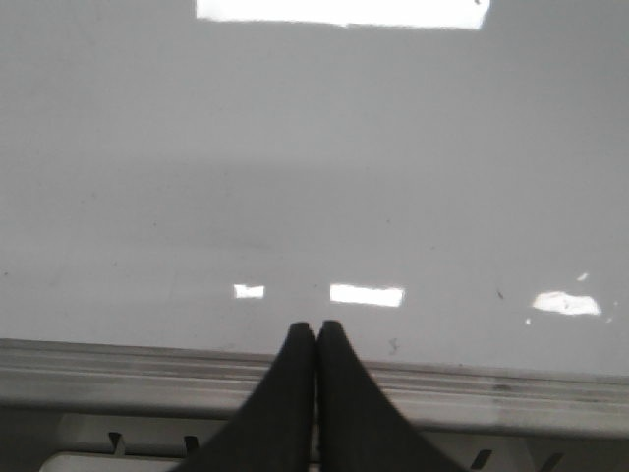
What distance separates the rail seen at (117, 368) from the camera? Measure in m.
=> roughly 0.155 meters
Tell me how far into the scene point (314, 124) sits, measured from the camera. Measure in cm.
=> roughly 16.7 centimeters
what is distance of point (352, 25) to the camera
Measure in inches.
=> roughly 6.7 inches
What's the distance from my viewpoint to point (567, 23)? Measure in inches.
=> roughly 6.8 inches
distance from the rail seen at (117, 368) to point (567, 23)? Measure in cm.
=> roughly 19.4 centimeters
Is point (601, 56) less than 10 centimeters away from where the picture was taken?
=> nope
